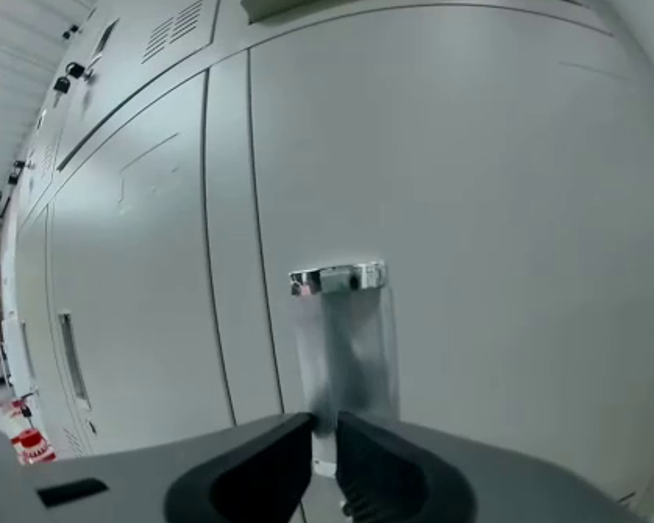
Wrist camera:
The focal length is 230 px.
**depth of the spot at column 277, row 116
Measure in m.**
0.110 m or so.

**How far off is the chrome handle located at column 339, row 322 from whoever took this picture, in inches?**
That's 4.2 in.

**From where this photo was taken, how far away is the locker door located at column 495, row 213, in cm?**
Approximately 8.5 cm.

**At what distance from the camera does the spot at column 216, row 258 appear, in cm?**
It's roughly 11.2 cm from the lens.

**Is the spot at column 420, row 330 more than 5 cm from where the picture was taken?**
yes

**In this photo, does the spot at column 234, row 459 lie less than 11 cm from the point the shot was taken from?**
yes

